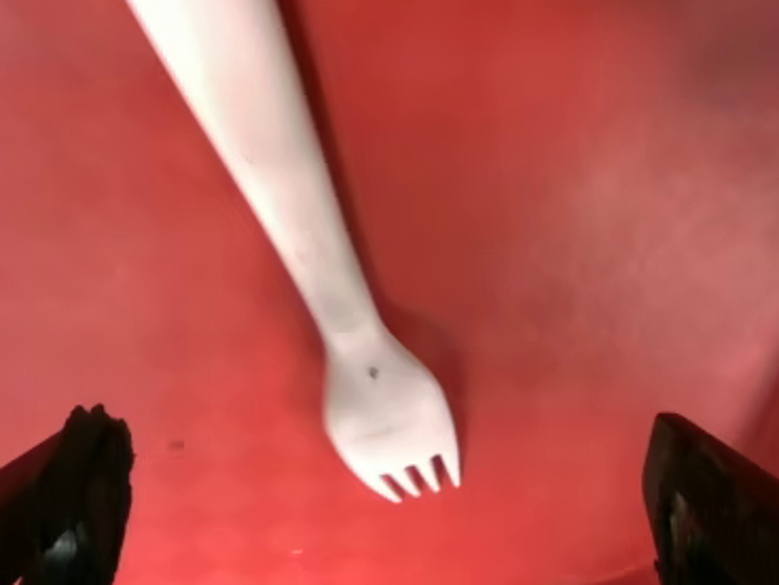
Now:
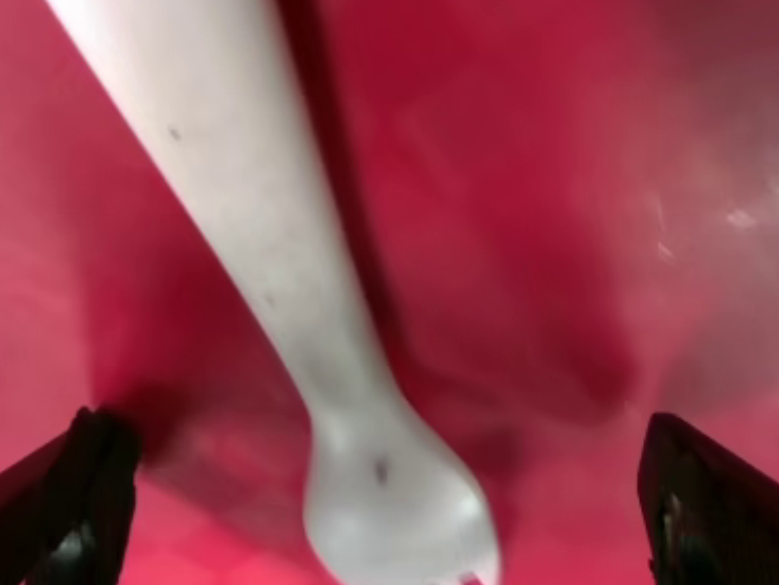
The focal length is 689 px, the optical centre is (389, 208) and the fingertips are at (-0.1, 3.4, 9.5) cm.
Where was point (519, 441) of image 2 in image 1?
[464, 359]
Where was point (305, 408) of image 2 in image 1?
[320, 331]
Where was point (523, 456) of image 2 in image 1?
[468, 370]
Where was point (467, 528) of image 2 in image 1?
[433, 421]
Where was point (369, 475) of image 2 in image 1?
[367, 378]
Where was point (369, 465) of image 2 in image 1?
[366, 370]
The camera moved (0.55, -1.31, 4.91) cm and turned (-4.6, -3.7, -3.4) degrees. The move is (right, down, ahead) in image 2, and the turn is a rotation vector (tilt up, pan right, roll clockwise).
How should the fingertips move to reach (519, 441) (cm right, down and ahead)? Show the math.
Match in image 1: (464, 359)
Lens distortion: small
With the camera's turn undone = (464, 359) rotated by (4.6, 3.7, 3.4) degrees = (501, 308)
Shift in y = 308 - 441 = -133 px
Pixels from centre = 308 - 208 = 100 px
Depth = (focal length * move down - pixels from centre * move ahead) / shift = (689 * (-1.31) - 100 * 4.91) / (-133) = (-902.59 - 491) / (-133) = -1393.59 / (-133) = 10.5 cm
Right of the camera = (x - centre x) * depth / focal length = (519 - 389) * 10.5 / 689 = 2.0 cm
Down from the camera = (y - centre y) * depth / focal length = (441 - 208) * 10.5 / 689 = 3.6 cm
From the fingertips = (right, down, depth) - fingertips = (2.0, 3.6, 10.5) - (-0.1, 3.4, 9.5) = (2.1, 0.2, 1.0) cm
Between the fingers? maybe
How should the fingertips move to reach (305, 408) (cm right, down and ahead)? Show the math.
Match in image 1: (320, 331)
Lens distortion: small
With the camera's turn undone = (320, 331) rotated by (4.6, 3.7, 3.4) degrees = (360, 271)
Shift in y = 271 - 408 = -137 px
Pixels from centre = 271 - 208 = 63 px
Depth = (focal length * move down - pixels from centre * move ahead) / shift = (689 * (-1.31) - 63 * 4.91) / (-137) = (-902.59 - 309.33) / (-137) = -1211.92 / (-137) = 8.8 cm
Right of the camera = (x - centre x) * depth / focal length = (305 - 389) * 8.8 / 689 = -1.1 cm
Down from the camera = (y - centre y) * depth / focal length = (408 - 208) * 8.8 / 689 = 2.6 cm
From the fingertips = (right, down, depth) - fingertips = (-1.1, 2.6, 8.8) - (-0.1, 3.4, 9.5) = (-1.0, -0.8, -0.7) cm
Between the fingers? maybe
